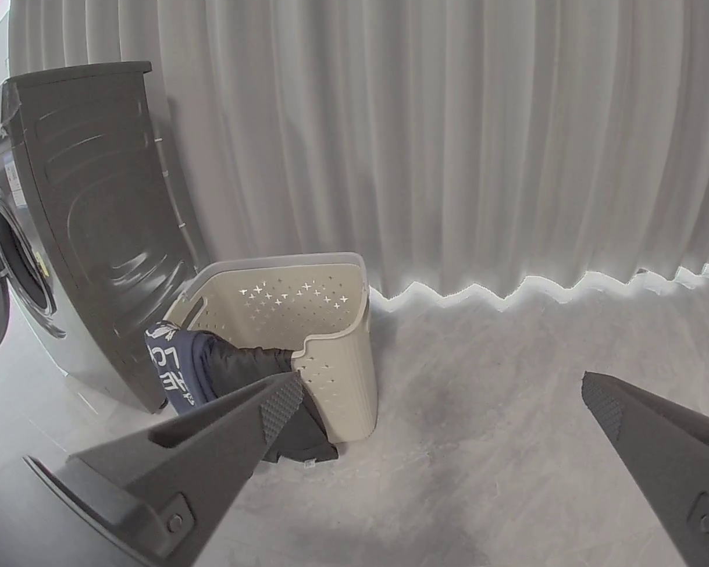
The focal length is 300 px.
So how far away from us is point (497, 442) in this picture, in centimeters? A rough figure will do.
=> Somewhere near 60 centimeters.
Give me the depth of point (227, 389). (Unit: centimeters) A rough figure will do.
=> 51 centimeters or so.
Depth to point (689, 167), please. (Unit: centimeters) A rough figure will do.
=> I'd estimate 53 centimeters.
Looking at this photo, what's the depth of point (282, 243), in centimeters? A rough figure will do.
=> Its depth is about 106 centimeters.
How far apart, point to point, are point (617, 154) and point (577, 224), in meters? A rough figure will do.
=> It comes to 0.26 meters.
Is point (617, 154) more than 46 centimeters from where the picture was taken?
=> Yes.
